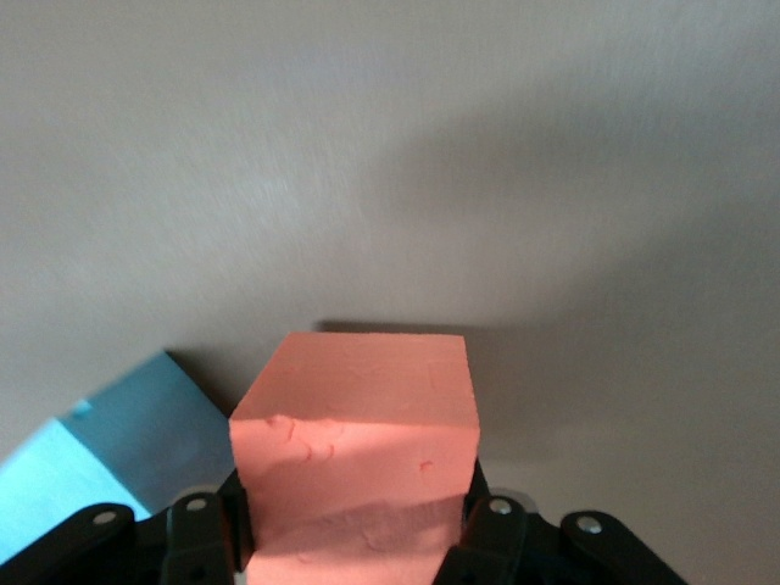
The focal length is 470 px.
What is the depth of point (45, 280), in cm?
19.0
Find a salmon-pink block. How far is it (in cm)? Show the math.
Position in the image: (356, 427)
Endpoints: (235, 458), (474, 458)
Span in the image = 474 - 235 = 239 px
Real span: about 6.0 cm
Depth = focal length * real span / span in the image = 470 * 6.0 / 239 = 11.8 cm
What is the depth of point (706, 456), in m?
0.185
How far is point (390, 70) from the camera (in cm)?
16.0
